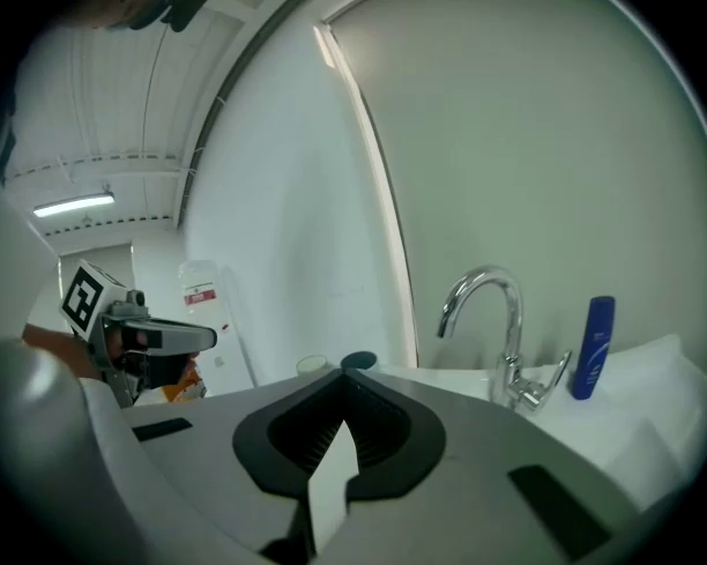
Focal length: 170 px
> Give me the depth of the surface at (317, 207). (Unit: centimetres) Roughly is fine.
46 cm.
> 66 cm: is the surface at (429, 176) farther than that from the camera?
No.
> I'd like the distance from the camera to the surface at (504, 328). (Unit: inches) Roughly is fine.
14 in.
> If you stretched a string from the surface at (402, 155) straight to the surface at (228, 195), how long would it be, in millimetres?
982 mm.
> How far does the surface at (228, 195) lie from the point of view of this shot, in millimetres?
832 mm.
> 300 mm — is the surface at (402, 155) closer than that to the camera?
No.
